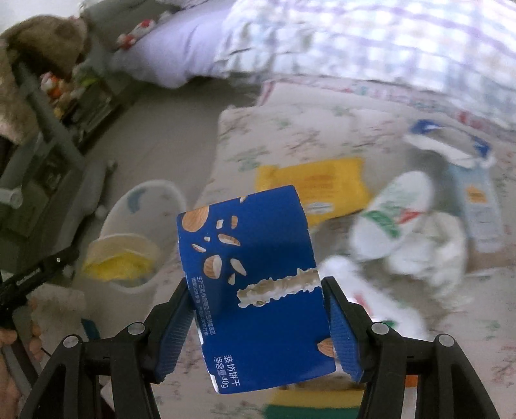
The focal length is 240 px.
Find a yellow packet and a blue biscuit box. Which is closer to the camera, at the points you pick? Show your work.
Yellow packet: pixel (316, 183), depth ≈ 21.9 cm
Blue biscuit box: pixel (255, 284), depth ≈ 8.8 cm
Comparison: 8.8 < 21.9
Closer: blue biscuit box
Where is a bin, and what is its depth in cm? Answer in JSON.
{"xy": [138, 196], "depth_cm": 38.3}
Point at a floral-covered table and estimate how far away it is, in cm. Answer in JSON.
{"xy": [290, 129], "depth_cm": 31.0}
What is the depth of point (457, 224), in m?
0.153
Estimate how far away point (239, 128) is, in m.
0.344
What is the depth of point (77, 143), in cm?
119.3
